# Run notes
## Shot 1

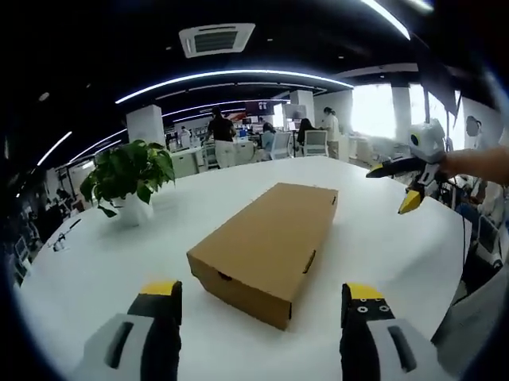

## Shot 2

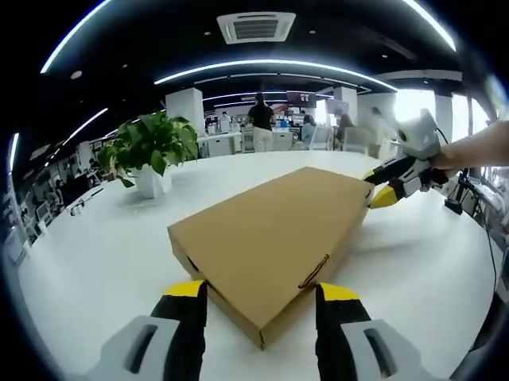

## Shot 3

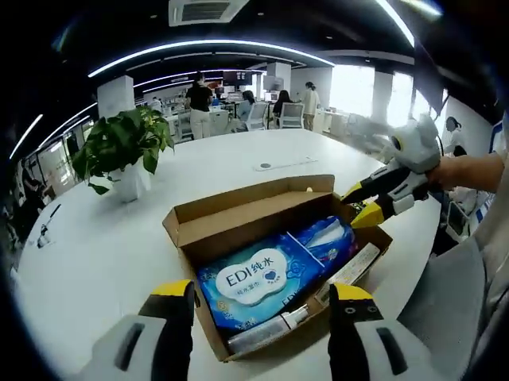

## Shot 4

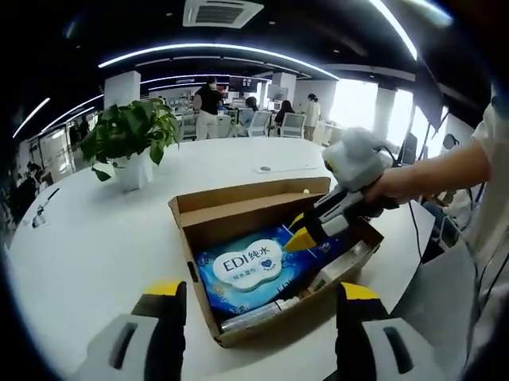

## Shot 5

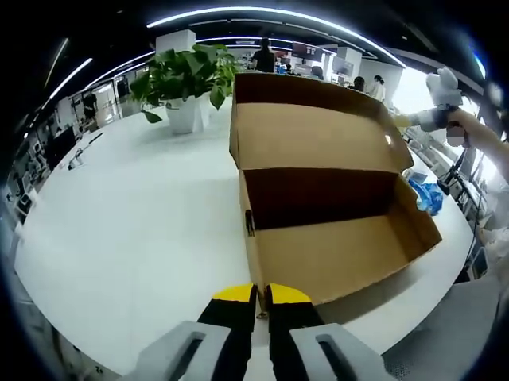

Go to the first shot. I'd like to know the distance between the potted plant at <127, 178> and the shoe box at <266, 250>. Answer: Roughly 46.4 cm in a straight line.
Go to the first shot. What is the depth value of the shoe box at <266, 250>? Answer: Somewhere near 20.7 cm.
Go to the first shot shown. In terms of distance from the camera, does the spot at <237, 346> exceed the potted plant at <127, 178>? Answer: Nope
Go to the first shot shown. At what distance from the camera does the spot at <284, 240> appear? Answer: Somewhere near 22.2 cm.
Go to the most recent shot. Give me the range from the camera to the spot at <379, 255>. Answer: Depth: 21.2 cm.
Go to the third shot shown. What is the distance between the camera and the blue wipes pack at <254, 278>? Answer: Roughly 22.3 cm.
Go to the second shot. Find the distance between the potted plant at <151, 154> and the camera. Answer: Its depth is about 37.3 cm.
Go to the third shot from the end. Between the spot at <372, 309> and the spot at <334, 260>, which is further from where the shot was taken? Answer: The spot at <334, 260> lies farther out.
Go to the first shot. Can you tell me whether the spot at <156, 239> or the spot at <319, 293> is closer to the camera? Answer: Going with the spot at <319, 293>.
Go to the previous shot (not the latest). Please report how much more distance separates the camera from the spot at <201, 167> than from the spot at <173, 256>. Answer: Just about 33.8 cm.
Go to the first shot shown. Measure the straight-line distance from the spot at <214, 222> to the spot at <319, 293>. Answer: It's about 33.9 cm.
